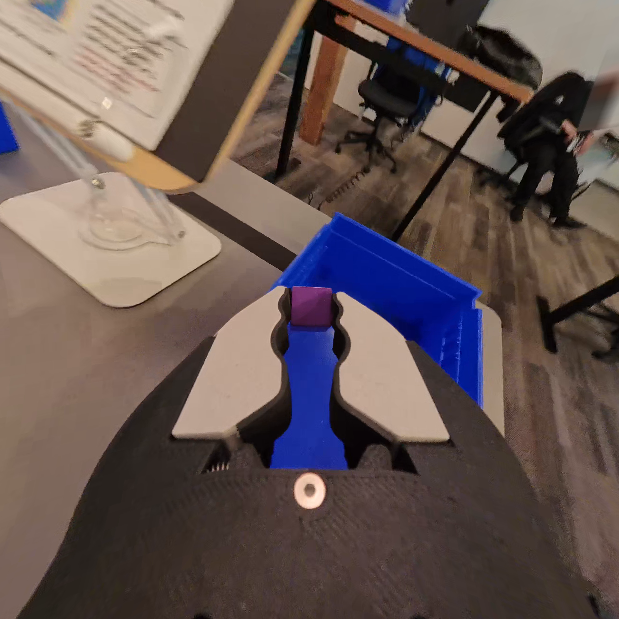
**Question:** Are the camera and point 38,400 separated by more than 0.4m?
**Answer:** No.

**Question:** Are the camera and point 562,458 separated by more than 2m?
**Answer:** No.

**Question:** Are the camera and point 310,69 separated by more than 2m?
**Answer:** Yes.

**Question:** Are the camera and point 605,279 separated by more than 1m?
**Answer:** Yes.

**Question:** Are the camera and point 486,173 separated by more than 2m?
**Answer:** Yes.

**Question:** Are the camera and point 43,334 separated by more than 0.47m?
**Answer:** No.

